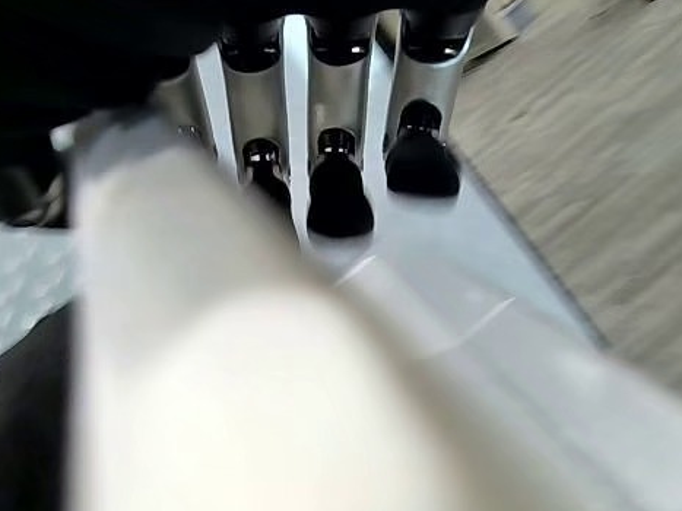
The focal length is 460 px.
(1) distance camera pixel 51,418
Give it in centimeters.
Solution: 12.2 cm
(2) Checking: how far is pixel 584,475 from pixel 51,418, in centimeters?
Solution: 14.5 cm
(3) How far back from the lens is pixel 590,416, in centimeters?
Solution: 14.0 cm
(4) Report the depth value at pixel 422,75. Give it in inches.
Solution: 4.7 in
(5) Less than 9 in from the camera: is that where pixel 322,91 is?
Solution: yes
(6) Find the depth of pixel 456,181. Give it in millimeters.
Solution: 123 mm
